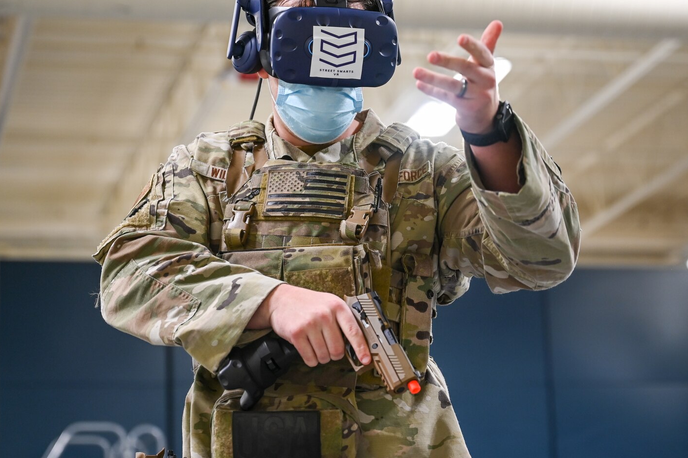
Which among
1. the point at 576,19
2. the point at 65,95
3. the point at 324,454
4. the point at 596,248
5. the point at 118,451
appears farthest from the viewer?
the point at 596,248

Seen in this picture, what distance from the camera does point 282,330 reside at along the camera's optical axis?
124 cm

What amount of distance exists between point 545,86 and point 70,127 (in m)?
5.34

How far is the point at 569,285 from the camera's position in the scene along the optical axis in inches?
276

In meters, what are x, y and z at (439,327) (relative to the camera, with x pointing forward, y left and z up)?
(6.65, -0.62, -0.64)

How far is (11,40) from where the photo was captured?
7436 millimetres

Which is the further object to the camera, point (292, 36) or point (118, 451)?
point (118, 451)

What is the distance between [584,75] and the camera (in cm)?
1110

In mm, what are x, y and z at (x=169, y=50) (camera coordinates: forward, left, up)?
(9563, 1629, 1668)

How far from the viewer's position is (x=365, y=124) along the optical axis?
1557 millimetres

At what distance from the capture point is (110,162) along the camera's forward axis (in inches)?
514

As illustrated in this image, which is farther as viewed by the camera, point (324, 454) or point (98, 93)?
point (98, 93)

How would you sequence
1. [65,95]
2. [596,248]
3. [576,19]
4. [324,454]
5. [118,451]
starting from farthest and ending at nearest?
[596,248] > [65,95] > [118,451] > [576,19] > [324,454]

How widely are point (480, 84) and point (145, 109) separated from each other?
1037 cm

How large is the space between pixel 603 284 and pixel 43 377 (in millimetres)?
3781

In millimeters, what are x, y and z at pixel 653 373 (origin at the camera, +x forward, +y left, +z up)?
(7143, -2145, -1000)

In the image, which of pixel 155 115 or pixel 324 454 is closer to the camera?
pixel 324 454

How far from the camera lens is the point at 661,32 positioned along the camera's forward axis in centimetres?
525

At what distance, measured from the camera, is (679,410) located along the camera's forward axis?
23.3 feet

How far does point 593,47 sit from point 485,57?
30.0 ft

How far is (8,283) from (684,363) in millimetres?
4588

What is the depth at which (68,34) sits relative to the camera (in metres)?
8.73

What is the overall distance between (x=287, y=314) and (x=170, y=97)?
32.4 ft
